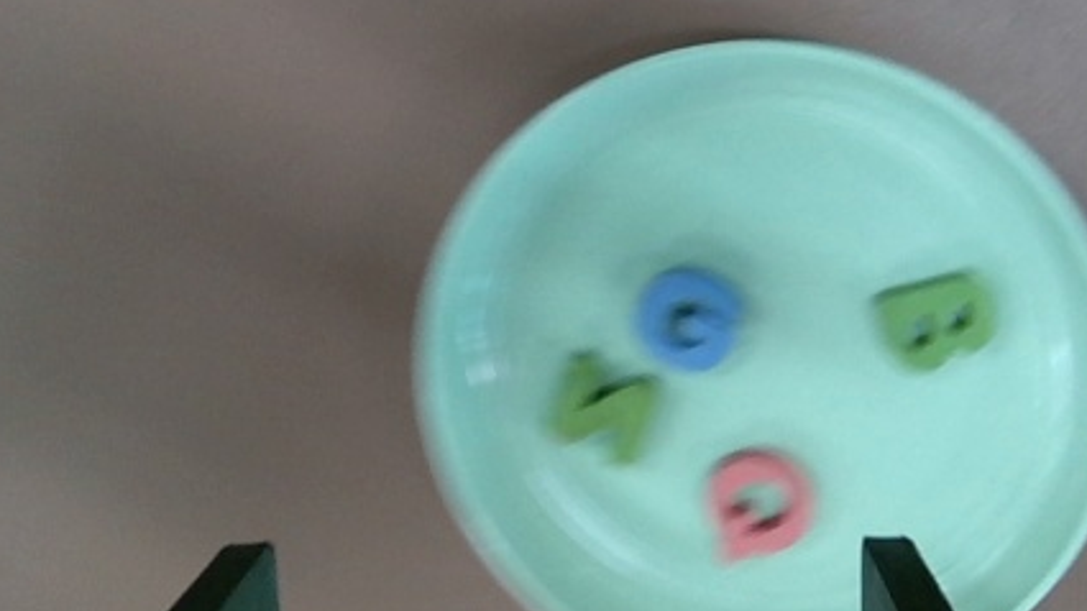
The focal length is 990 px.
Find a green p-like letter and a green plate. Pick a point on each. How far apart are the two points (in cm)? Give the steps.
Green p-like letter: pixel (939, 318), depth: about 28.4 cm
Green plate: pixel (824, 180), depth: about 29.0 cm
Gap across the image: about 5.1 cm
Depth gap = 29.0 - 28.4 = 0.6 cm
Straight-line distance = sqrt(gap across the image^2 + depth gap^2) = sqrt(5.1^2 + 0.6^2) = 5.1 cm
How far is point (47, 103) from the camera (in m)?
0.338
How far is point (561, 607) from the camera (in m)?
0.305
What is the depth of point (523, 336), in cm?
31.1
